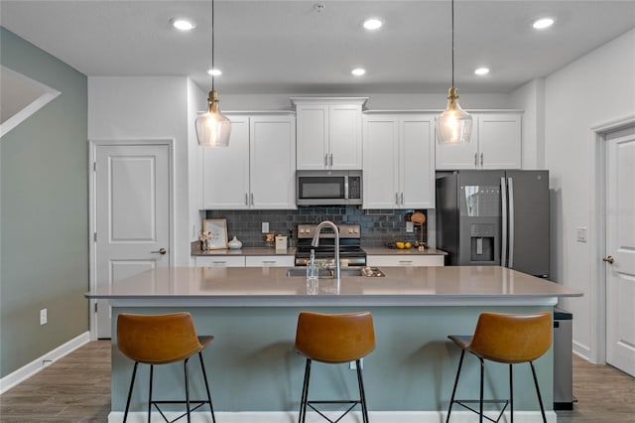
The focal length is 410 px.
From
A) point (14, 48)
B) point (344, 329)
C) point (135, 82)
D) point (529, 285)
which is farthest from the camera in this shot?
point (135, 82)

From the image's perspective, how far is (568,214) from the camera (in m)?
3.93

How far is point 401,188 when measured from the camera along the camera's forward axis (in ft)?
14.9

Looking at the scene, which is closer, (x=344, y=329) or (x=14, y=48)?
(x=344, y=329)

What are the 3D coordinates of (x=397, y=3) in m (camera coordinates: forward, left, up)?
(2.74, -0.53, 1.38)

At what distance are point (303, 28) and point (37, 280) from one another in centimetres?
296

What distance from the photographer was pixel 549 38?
3.29 metres

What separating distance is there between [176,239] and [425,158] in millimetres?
2787

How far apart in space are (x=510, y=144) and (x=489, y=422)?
3.07 m

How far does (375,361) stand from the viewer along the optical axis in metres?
2.52

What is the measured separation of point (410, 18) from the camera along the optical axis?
2953 millimetres

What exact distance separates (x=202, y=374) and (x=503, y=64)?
3688 mm

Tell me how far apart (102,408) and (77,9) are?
2.70m

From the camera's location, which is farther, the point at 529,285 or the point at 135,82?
the point at 135,82

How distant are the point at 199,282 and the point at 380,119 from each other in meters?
2.80

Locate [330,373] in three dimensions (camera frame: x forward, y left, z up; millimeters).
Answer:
(2510, -82, -988)

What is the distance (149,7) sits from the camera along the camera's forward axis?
2789 mm

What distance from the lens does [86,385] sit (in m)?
3.12

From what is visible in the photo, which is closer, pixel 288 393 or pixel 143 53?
pixel 288 393

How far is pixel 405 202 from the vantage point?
455 cm

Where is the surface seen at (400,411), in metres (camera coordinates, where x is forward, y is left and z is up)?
(2.52, -0.51, -1.22)

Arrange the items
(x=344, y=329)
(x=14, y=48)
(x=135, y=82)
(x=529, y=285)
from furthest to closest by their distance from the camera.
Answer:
1. (x=135, y=82)
2. (x=14, y=48)
3. (x=529, y=285)
4. (x=344, y=329)

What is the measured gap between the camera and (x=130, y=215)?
423 centimetres
